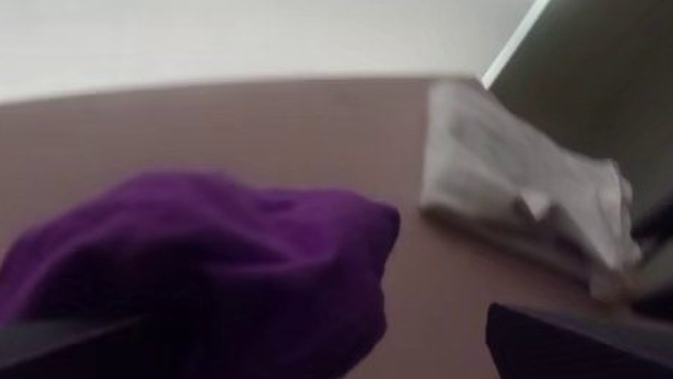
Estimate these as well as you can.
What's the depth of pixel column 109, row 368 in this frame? 7.1 cm.
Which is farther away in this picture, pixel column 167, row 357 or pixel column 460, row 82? Pixel column 460, row 82.
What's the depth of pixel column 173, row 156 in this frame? 42.1 cm.
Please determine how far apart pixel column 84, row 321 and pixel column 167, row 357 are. 2.3 cm.
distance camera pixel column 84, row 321 7.4 cm.
